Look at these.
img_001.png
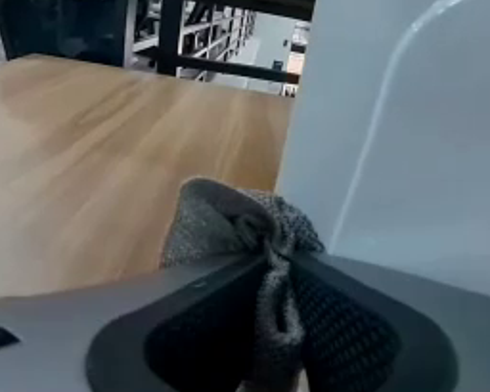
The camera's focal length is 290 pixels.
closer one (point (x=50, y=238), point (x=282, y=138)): point (x=50, y=238)
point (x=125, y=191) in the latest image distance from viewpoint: 31.0 cm
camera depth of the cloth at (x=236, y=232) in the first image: 11.3 cm
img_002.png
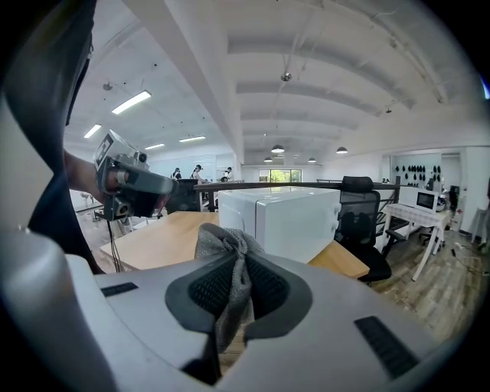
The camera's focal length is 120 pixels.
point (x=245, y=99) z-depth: 319.2 cm
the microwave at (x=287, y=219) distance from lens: 26.0 cm
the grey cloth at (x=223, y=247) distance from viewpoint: 10.4 cm
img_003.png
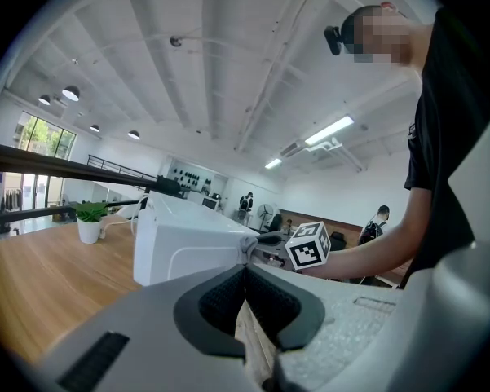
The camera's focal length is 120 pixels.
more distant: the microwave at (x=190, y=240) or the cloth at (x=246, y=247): the cloth
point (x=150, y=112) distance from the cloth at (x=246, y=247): 638.5 cm
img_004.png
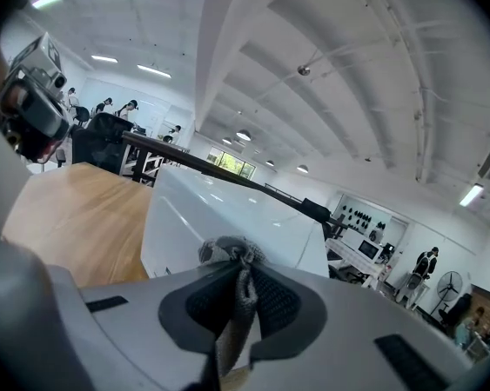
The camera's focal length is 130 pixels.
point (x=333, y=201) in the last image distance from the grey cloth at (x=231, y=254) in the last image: 608.3 cm
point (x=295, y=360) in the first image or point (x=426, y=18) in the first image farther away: point (x=295, y=360) in the first image
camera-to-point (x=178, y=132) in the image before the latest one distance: 483.3 cm
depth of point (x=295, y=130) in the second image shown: 486.8 cm
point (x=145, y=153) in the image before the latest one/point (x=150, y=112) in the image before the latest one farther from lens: point (x=145, y=153) in the image before the latest one
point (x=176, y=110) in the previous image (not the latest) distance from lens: 372.5 cm
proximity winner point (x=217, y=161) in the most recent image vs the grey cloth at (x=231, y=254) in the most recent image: the grey cloth at (x=231, y=254) in the most recent image
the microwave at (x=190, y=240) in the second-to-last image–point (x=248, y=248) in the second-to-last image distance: 15.4 cm
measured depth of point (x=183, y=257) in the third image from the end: 42.3 cm
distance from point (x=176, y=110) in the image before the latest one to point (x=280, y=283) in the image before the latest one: 548.5 cm
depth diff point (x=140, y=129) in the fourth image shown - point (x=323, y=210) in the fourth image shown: 249.9 cm
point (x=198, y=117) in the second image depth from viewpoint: 407.2 cm
